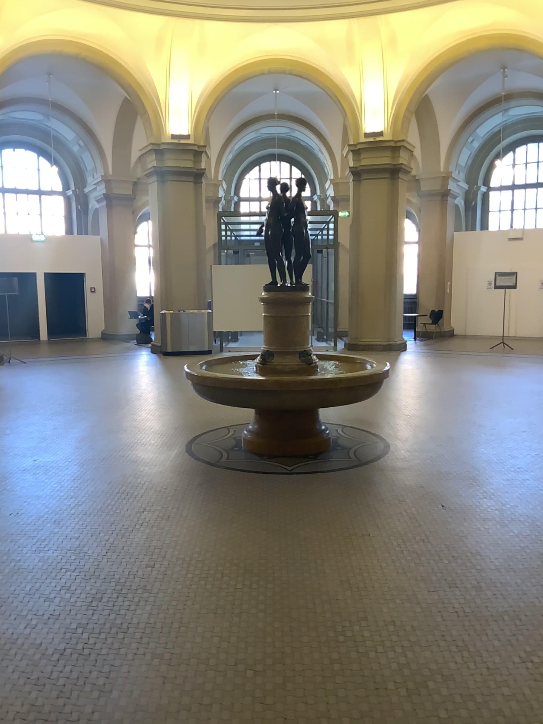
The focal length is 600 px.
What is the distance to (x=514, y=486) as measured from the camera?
4.47m

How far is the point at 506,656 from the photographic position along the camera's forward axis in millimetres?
2498

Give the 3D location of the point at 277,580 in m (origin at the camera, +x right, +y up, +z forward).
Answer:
(0.04, -1.19, 3.15)

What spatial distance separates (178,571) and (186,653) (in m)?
0.74

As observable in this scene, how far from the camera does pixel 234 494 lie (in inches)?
174

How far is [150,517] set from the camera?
13.1ft

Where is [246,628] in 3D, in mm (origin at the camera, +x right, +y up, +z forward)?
(-110, -1237, 2709)

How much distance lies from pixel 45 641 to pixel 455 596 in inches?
76.0

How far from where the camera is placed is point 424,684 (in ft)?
7.64

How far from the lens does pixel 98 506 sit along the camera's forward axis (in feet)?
13.8

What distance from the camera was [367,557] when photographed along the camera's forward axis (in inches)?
134

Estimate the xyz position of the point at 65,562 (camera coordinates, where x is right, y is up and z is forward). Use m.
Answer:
(-1.15, -1.17, 3.35)

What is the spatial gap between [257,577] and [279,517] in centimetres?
84

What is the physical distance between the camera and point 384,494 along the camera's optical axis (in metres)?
4.39

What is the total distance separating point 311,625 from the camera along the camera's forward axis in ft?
8.95
